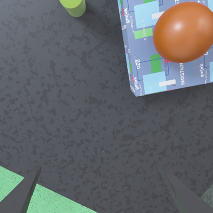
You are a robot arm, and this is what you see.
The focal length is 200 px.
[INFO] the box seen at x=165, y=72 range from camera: 28.6 cm
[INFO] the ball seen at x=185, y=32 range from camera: 20.9 cm
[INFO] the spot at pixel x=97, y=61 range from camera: 32.2 cm
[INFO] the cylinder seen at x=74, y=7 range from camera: 22.6 cm
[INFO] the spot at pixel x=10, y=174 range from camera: 111.9 cm
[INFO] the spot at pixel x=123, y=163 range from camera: 38.2 cm
